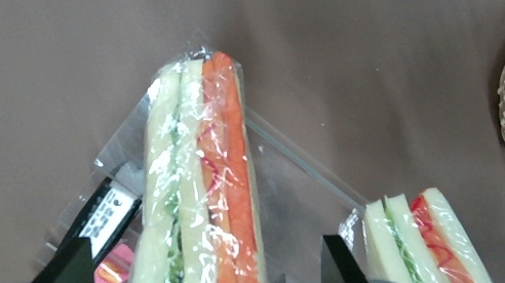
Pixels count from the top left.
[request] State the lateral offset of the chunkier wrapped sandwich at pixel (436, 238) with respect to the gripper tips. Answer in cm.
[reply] 12.5 to the right
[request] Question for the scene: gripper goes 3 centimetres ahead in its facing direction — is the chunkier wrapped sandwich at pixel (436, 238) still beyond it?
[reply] yes
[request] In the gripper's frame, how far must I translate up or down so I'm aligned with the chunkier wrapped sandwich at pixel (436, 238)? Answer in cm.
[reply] 3.2 down
